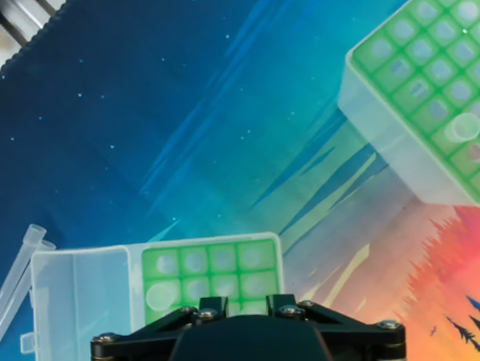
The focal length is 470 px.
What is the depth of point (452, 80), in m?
0.286
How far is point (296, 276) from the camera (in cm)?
41.7
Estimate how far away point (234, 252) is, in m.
0.289
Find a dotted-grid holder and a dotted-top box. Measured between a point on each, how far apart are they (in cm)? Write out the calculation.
Dotted-grid holder: at (451, 62), depth ≈ 28.7 cm
Dotted-top box: at (224, 269), depth ≈ 28.8 cm
Offset in the image plane ≈ 18.5 cm
Depth offset = 28.8 - 28.7 = 0.1 cm
Straight-line distance = sqrt(offset in the image plane^2 + depth offset^2) = sqrt(18.5^2 + 0.1^2) = 18.5 cm
